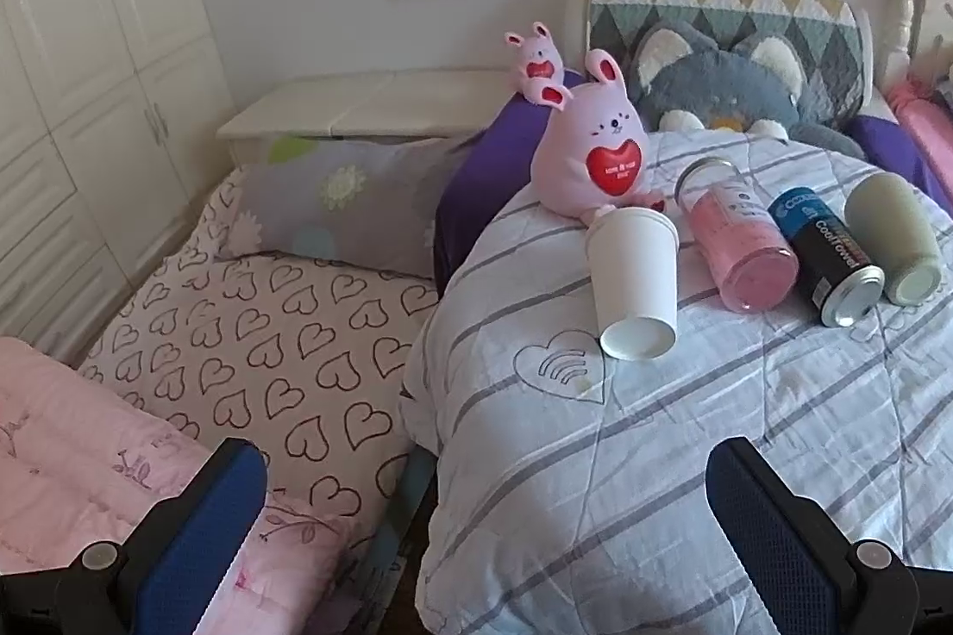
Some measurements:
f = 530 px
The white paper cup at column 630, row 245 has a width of two inches.
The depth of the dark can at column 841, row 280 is thirteen inches.
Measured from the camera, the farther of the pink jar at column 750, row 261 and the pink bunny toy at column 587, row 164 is the pink bunny toy.
